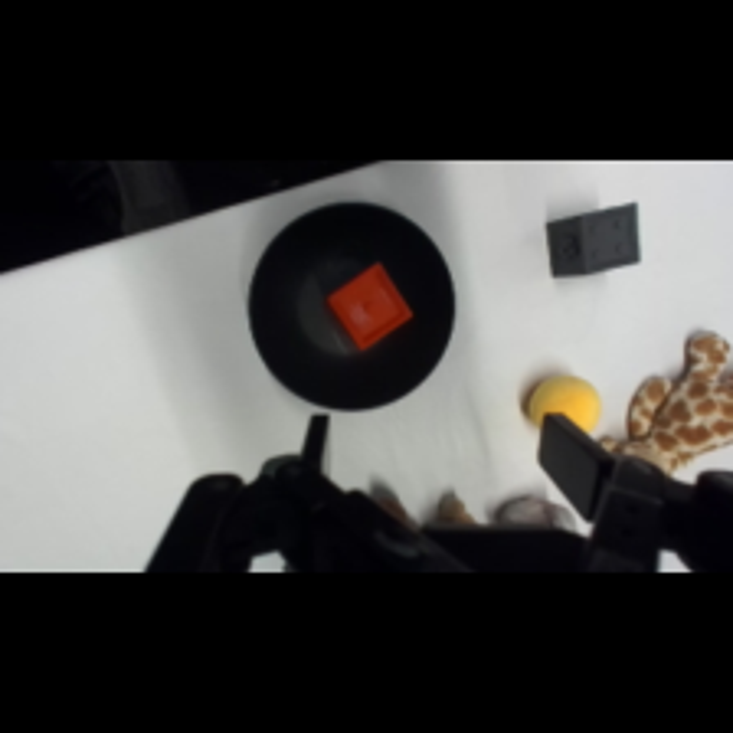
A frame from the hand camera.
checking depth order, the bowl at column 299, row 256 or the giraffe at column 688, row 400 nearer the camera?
The bowl.
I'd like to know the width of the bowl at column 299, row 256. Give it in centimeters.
Approximately 17.5 cm.
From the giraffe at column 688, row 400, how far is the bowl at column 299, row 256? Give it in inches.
Approximately 17.1 in.
